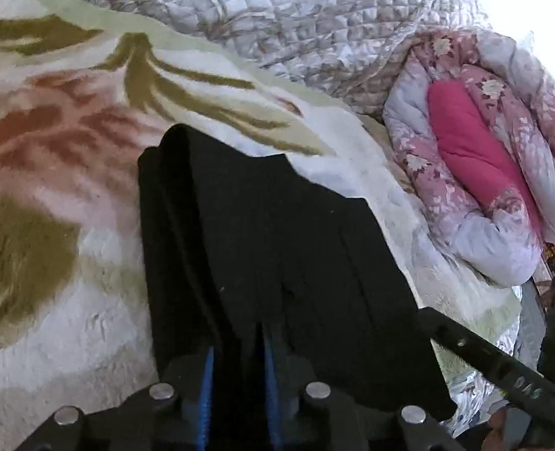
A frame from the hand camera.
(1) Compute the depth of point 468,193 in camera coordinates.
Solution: 19.7 in
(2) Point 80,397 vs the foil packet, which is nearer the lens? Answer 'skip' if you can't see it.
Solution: skip
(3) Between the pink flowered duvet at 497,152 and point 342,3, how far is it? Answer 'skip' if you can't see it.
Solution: 14.1 in
